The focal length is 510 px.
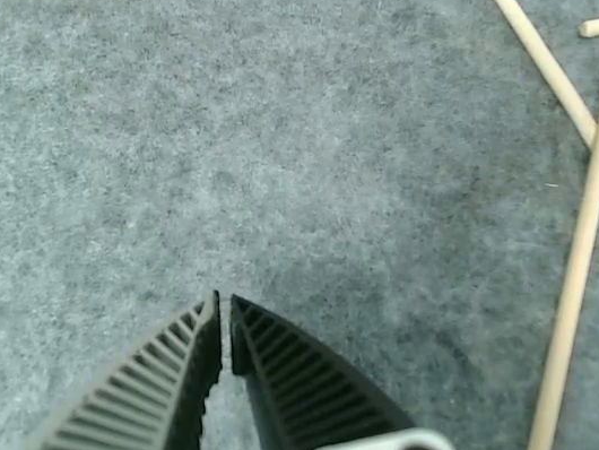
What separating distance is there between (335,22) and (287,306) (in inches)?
4.32

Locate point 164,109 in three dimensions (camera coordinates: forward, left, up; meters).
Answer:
(0.188, 0.050, 0.043)

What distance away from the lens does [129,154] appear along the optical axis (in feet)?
0.603

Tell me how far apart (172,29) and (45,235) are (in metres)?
0.091

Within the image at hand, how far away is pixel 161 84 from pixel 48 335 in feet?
0.322

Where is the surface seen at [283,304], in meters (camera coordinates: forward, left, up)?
(0.170, 0.005, -0.026)

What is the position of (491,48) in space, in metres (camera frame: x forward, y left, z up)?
(0.193, -0.071, 0.065)

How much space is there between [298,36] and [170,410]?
0.498ft

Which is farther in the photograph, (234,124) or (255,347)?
(234,124)

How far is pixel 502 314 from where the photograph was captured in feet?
0.551

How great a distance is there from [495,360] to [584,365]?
27 millimetres

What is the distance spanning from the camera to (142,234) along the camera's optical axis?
0.578 ft

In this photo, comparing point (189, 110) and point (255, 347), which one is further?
point (189, 110)

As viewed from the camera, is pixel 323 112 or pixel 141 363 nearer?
pixel 141 363

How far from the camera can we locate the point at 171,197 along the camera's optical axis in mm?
179

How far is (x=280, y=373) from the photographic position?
0.322ft

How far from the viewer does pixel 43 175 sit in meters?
0.182

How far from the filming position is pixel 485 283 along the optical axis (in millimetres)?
171

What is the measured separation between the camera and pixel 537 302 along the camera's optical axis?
16.9 cm

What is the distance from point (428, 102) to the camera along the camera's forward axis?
0.187m

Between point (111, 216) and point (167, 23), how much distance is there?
80 millimetres
